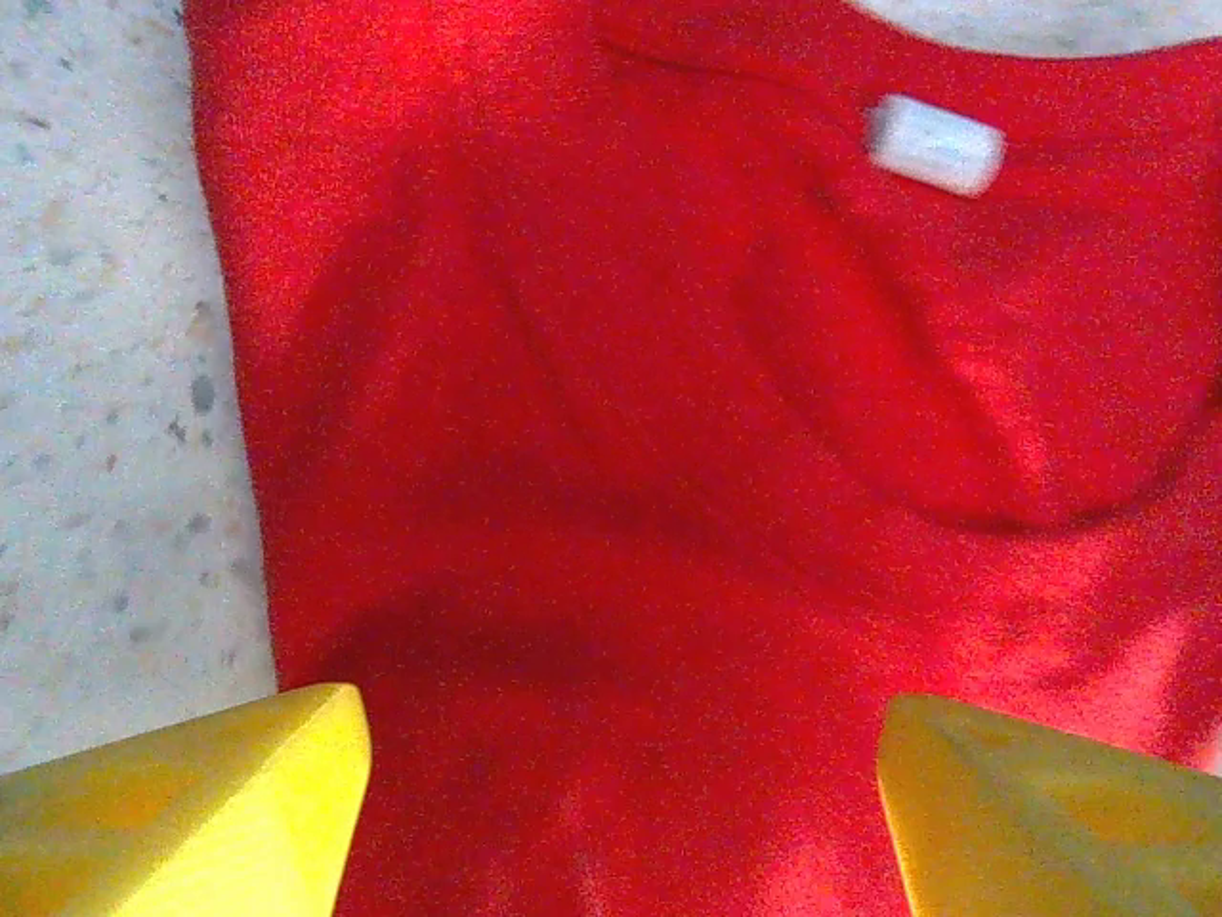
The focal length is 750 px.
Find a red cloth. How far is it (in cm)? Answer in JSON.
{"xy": [680, 434], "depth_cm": 13.6}
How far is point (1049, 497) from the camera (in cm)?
14.9
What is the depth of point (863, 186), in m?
0.143
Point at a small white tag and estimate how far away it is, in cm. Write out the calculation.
Position in the image: (930, 144)
Edges: (922, 180), (946, 111)
Size in pixels = sqrt((946 - 922)**2 + (180 - 111)**2) = 73 px
Real size ~ 1.3 cm
Depth = focal length * real size / size in pixels = 750 * 1.3 / 73 = 13.4 cm
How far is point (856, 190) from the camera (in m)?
0.142
